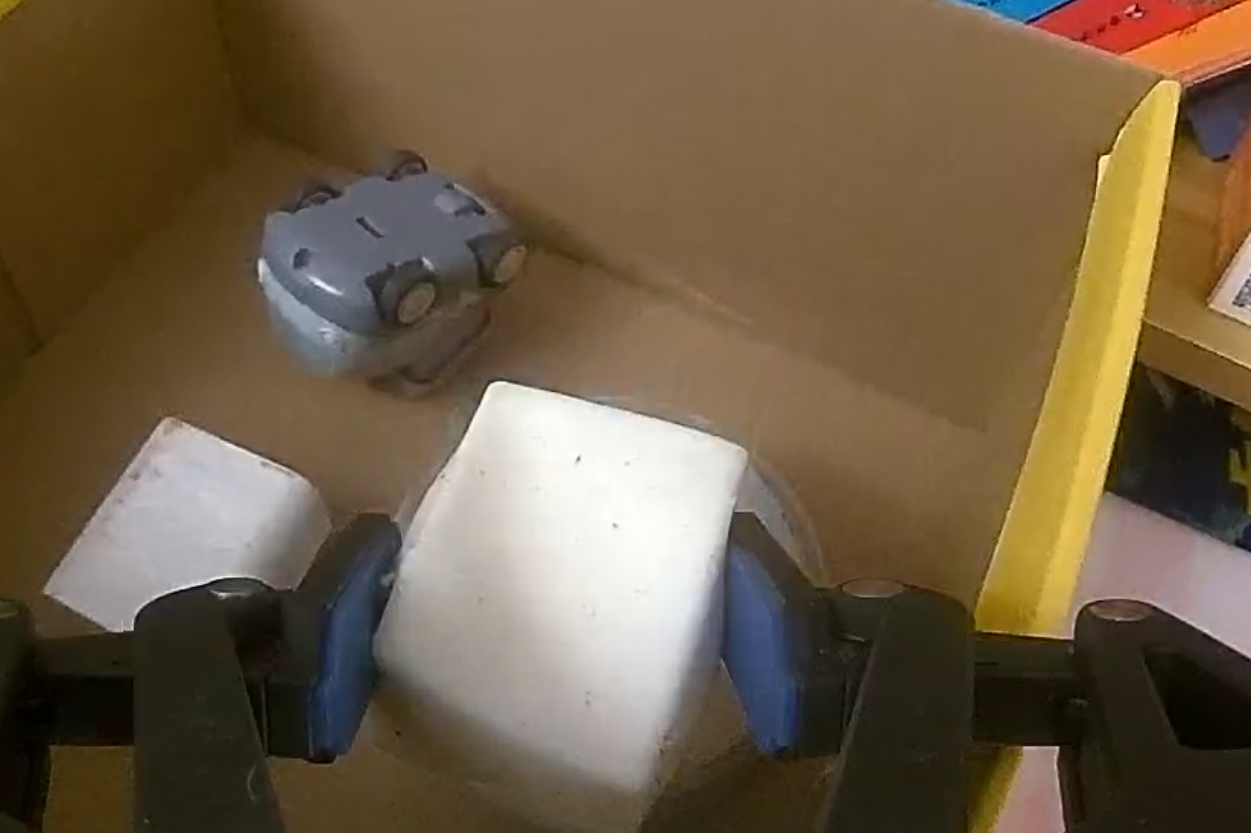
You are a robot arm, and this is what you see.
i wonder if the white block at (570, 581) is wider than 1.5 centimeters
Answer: Yes.
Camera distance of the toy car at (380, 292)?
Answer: ~23.8 centimeters.
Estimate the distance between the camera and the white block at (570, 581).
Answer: ~12.7 centimeters.
